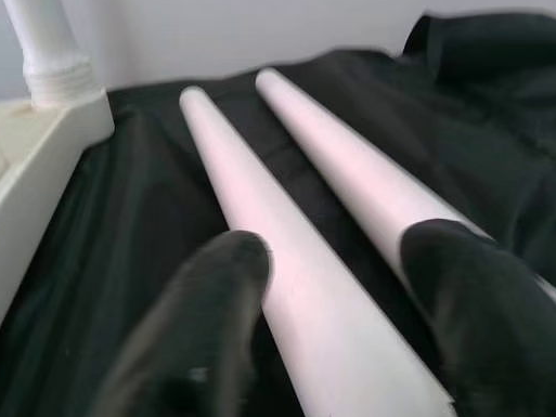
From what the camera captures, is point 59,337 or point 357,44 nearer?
point 59,337

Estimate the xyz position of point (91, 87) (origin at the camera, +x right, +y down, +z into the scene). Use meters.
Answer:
(-0.135, -0.088, 0.321)

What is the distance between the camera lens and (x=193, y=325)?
0.065 meters

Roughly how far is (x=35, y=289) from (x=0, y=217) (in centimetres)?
3.9

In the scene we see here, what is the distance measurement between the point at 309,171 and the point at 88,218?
0.124m

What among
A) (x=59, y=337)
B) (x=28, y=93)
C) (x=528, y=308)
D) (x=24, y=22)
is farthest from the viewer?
(x=28, y=93)

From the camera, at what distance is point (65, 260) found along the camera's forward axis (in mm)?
215

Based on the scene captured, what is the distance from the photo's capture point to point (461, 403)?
0.075 m

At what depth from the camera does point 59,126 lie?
28.3 centimetres

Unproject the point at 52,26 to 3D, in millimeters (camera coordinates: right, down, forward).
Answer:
(-154, -124, 301)

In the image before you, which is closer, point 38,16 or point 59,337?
point 59,337

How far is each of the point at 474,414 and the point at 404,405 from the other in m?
0.026

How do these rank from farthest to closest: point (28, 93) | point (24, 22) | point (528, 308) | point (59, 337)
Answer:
point (28, 93) → point (24, 22) → point (59, 337) → point (528, 308)

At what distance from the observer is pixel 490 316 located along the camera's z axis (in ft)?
0.214

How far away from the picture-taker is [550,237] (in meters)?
0.189

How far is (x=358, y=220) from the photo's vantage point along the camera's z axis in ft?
0.609

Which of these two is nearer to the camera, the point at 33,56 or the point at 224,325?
the point at 224,325

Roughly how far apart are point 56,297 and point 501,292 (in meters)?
0.186

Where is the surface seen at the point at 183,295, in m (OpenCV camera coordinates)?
(-0.015, 0.014, 0.071)

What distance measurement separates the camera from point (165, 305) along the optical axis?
2.74 inches

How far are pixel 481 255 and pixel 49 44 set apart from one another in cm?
31.9

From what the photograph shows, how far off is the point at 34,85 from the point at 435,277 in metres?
0.309

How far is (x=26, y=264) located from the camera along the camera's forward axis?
221 millimetres
